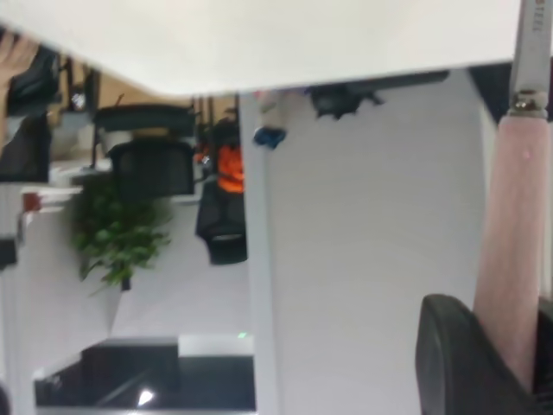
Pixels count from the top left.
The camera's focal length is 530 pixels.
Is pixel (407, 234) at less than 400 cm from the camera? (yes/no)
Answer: Yes.
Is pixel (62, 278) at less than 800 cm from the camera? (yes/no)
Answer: Yes.
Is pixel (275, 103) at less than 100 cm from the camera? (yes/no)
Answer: No.
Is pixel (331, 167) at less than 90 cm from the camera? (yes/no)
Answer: No.
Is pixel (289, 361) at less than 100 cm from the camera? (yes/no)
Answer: No.
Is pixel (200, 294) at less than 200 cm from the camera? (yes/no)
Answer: No.
